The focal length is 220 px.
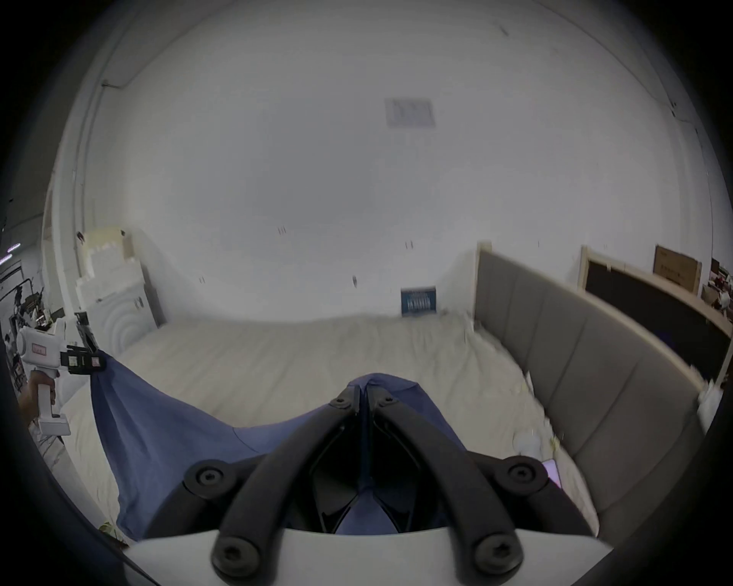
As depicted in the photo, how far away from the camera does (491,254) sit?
0.771 metres

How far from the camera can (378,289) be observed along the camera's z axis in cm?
105.8

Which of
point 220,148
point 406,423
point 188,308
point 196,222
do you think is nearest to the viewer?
point 406,423

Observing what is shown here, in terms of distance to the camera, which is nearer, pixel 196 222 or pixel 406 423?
pixel 406 423

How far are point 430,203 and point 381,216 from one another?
0.763ft

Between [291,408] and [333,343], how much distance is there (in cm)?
34.7

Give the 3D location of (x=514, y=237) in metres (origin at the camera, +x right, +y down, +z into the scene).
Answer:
(0.742, -0.283, 0.909)

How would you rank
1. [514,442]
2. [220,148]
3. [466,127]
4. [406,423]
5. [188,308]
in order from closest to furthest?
1. [406,423]
2. [514,442]
3. [466,127]
4. [220,148]
5. [188,308]

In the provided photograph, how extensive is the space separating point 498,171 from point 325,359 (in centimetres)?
113.5

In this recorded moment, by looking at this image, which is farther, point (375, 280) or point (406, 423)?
point (375, 280)

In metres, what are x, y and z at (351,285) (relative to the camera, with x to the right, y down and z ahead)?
(-0.076, -0.038, 1.062)

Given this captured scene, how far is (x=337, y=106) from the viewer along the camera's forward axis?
0.765 m

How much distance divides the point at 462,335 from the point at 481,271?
29.5 centimetres

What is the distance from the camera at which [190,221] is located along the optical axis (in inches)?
38.88

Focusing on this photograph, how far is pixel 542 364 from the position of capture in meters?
0.411

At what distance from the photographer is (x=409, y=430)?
0.214 ft

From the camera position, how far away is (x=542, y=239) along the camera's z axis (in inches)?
35.11

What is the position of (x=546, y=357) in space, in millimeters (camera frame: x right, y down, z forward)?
(442, 158, 399)

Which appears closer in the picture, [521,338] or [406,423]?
[406,423]

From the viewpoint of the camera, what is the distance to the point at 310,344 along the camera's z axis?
2.785ft

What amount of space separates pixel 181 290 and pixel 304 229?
3.439ft

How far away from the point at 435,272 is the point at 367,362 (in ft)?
1.817

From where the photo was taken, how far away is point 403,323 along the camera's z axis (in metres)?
0.947
